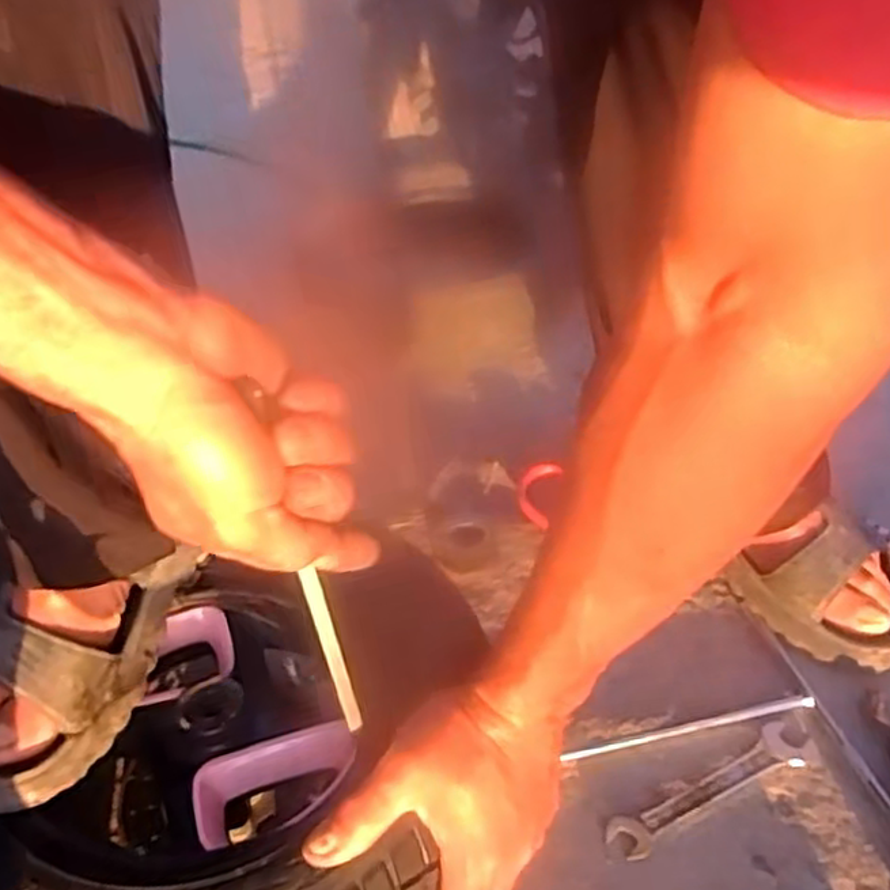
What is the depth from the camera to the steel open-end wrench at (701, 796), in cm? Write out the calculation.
Opposite edges: (606, 847), (809, 731)
True size parallel to the image plane ≈ 15.2 cm
Size in pixels = √((809 - 606)² + (847 - 731)²) = 234 px
Focal length ≈ 880 px
Distance = focal length × true size / size in pixels = 880 × 15.2 / 234 = 57.2 cm
